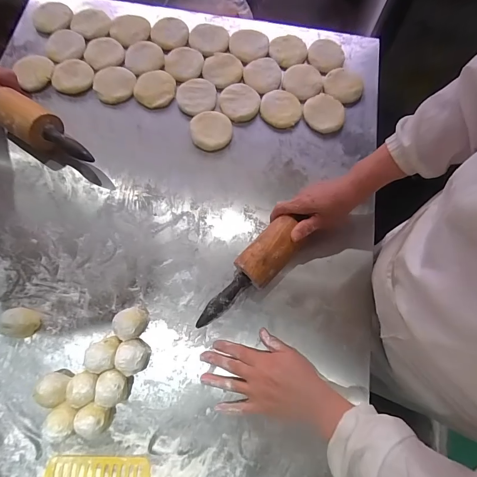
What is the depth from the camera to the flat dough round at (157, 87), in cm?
65.1
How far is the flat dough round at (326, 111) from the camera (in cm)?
64.5
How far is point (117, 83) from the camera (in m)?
0.65
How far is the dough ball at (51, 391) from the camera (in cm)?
46.8
